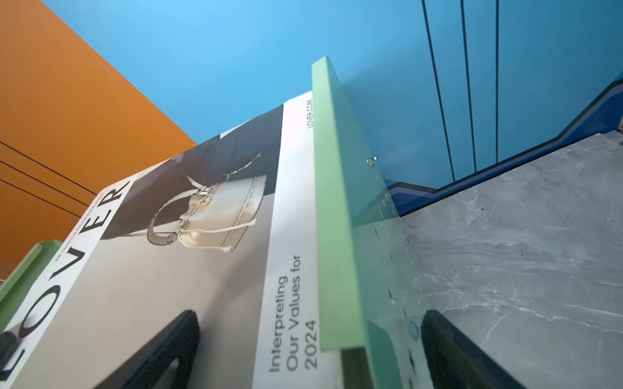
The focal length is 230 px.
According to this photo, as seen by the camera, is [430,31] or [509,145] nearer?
[430,31]

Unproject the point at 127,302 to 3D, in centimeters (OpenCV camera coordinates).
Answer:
(-9.7, 5.3, 12.2)

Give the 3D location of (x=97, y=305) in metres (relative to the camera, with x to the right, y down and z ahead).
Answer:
(-0.121, 0.059, 0.131)

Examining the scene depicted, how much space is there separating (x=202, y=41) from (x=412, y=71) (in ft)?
0.83

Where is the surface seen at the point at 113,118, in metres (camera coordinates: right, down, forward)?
(-0.258, -0.093, 0.297)

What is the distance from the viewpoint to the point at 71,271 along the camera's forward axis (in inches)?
6.62

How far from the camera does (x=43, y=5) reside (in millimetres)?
216

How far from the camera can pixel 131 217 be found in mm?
185

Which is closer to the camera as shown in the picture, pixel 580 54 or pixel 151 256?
pixel 151 256

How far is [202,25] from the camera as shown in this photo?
238 mm

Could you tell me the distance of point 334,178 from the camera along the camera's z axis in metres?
0.09

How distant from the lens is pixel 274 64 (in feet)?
0.89

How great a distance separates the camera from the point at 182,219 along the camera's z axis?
150 millimetres

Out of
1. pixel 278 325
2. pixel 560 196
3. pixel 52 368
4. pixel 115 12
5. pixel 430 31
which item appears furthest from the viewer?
pixel 560 196

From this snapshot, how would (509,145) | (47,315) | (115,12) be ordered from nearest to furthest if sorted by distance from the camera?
(47,315) → (115,12) → (509,145)

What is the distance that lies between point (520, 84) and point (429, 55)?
0.496ft

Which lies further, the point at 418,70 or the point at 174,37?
the point at 418,70

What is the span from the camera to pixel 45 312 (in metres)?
0.15

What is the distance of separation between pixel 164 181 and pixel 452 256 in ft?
1.37

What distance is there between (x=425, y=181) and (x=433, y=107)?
0.14 m

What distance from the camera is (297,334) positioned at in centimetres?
7.8

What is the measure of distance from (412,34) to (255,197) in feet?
0.87

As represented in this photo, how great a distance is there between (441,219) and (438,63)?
251mm
